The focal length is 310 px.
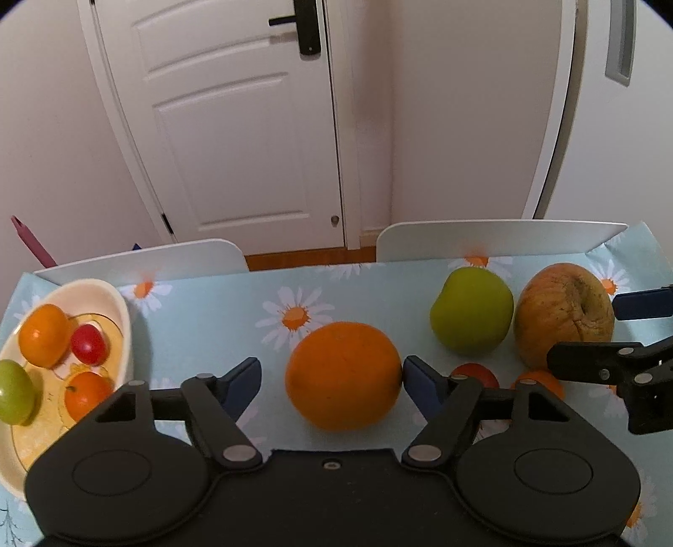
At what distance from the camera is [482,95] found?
32.7 centimetres

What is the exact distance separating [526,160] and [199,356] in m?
0.362

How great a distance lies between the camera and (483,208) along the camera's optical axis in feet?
1.330

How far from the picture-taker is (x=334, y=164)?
3.530ft

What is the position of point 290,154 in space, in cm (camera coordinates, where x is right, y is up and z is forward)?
(-15.0, 48.6, 103.7)

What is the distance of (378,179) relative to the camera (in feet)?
3.700

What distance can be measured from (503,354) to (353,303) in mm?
111

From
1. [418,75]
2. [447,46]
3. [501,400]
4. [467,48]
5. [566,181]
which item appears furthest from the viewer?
[418,75]

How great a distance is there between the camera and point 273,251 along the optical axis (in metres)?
1.393

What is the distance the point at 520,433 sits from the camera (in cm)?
6.1

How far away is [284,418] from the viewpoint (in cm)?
17.2

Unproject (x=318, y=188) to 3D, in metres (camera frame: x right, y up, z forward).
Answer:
(-0.055, 0.391, 1.154)

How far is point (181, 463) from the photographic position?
0.174 ft

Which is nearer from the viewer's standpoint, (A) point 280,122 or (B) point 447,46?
(B) point 447,46

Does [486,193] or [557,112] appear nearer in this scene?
[557,112]

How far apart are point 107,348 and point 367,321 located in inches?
8.00

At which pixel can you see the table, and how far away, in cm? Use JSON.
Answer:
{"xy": [219, 295], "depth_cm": 23.7}

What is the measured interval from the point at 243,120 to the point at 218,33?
1.089 feet
